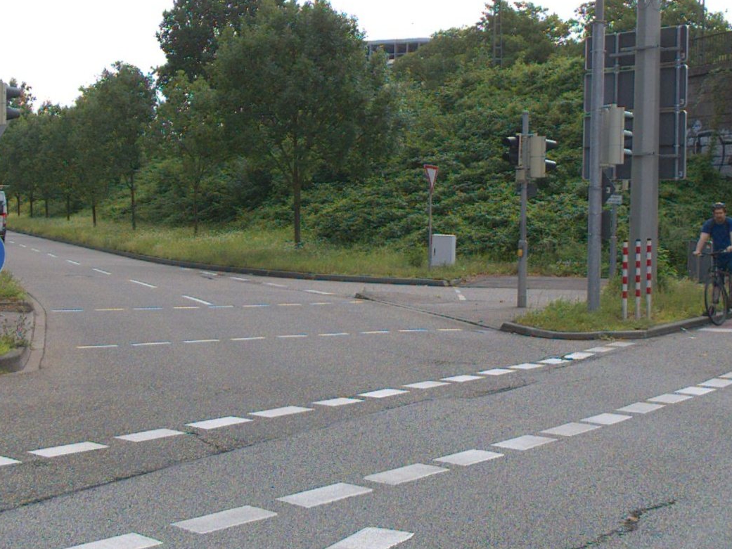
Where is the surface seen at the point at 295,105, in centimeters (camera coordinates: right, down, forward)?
(-231, -525, 3684)

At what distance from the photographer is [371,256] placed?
32912 millimetres

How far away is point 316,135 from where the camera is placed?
3724 cm

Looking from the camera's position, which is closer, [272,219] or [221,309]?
[221,309]

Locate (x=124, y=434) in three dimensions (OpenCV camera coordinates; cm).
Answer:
(-174, 110, 816)

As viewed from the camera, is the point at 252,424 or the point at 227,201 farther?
the point at 227,201

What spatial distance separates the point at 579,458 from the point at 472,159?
115ft

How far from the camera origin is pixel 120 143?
69430mm

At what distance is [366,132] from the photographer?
1503 inches

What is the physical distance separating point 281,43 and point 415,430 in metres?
30.5

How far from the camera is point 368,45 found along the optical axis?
3765cm

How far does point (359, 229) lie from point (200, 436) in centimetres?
3159

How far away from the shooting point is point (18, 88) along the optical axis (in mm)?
15885

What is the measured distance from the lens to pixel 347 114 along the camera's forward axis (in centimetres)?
3791

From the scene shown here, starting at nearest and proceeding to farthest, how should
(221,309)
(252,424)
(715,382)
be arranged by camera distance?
(252,424)
(715,382)
(221,309)

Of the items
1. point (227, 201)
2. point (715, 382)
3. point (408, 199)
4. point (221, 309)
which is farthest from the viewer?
point (227, 201)

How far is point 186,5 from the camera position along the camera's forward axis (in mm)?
71269

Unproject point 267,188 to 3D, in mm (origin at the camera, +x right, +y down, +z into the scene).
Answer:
(-4833, -4010, 55576)

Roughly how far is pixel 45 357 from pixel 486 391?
507 cm

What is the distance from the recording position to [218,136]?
129 feet

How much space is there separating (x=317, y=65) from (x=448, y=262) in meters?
8.67

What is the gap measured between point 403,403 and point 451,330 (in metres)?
6.59

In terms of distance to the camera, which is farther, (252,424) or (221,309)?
(221,309)
